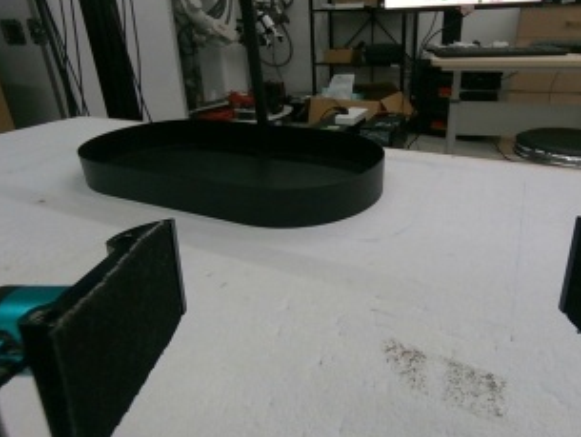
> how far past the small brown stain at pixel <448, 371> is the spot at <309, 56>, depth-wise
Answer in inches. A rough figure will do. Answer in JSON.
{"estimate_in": 118}
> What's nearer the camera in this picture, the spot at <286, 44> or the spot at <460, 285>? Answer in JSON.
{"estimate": "spot at <460, 285>"}
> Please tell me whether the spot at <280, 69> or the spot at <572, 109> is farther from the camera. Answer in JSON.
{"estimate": "spot at <280, 69>"}
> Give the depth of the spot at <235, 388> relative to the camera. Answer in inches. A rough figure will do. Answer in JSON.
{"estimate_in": 7}
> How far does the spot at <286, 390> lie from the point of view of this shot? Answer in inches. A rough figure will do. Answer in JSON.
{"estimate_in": 7}
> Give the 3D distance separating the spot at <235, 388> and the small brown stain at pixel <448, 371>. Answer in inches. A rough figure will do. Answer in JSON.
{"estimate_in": 3}
